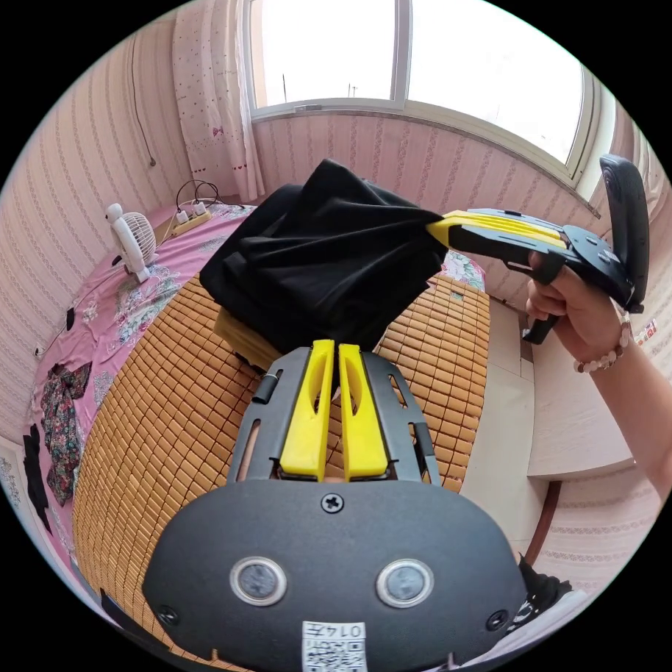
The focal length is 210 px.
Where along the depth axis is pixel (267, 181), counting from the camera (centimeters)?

132.4 centimeters from the camera.

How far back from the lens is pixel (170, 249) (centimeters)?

Roughly 71.5 centimeters.

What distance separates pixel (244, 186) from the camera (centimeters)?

Estimated at 118.9 centimeters.

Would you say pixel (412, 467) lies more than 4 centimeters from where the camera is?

yes

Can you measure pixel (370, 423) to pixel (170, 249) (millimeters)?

Best guess: 1082 millimeters.

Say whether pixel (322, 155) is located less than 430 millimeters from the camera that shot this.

no

